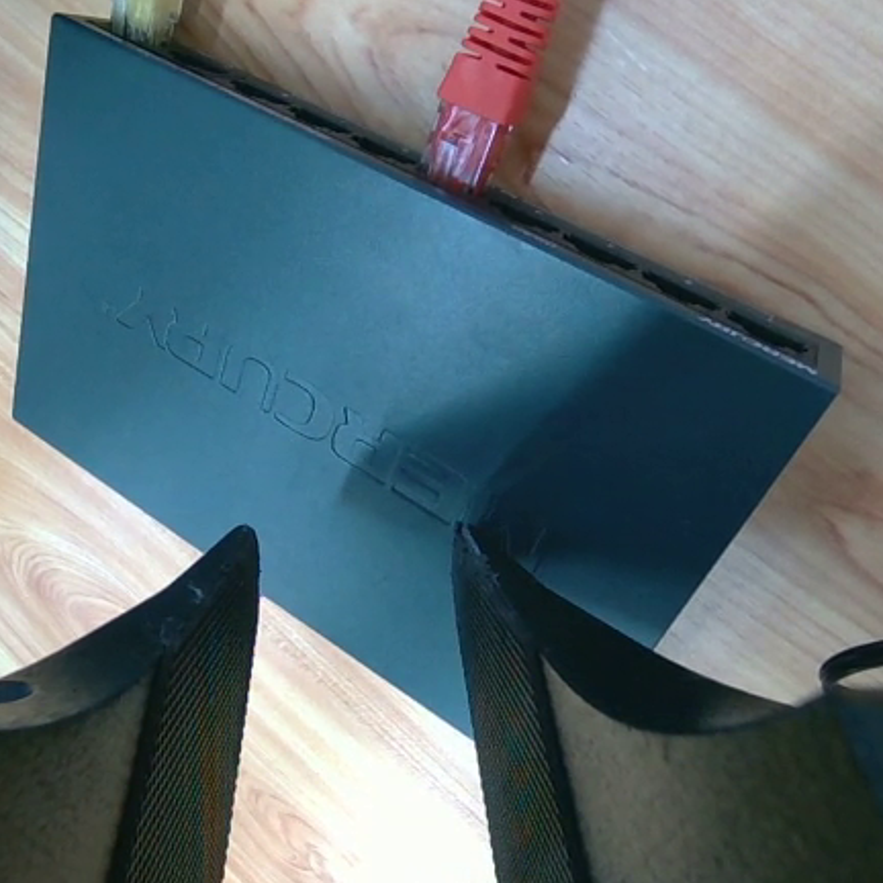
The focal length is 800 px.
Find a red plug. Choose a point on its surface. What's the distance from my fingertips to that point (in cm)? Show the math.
Where the fingertips would meet: pixel (357, 546), depth ≈ 14.9 cm
Red plug: pixel (487, 84), depth ≈ 12.6 cm
Forward = object depth − fingertip depth = 12.6 − 14.9 = -2.3 cm
Right of the fingertips ≈ 2.1 cm
Down from the fingertips ≈ -7.7 cm
Total distance = √(forward² + right² + down²) = √((-2.3)² + 2.1² + (-7.7)²) = 8.3 cm
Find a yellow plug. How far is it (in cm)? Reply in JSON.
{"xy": [148, 7], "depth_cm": 15.4}
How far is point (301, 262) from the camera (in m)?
0.146
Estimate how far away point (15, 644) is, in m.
0.295
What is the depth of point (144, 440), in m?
0.183
